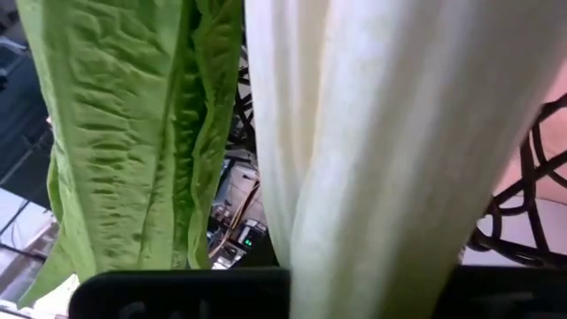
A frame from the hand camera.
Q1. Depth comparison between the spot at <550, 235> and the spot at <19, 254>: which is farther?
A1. The spot at <19, 254>

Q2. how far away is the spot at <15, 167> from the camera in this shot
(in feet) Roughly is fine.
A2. 8 feet

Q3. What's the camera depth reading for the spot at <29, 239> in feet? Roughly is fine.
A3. 9 feet

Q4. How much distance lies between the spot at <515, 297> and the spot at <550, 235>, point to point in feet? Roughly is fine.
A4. 1 foot

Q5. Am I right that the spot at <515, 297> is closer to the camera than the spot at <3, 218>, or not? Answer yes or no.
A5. Yes

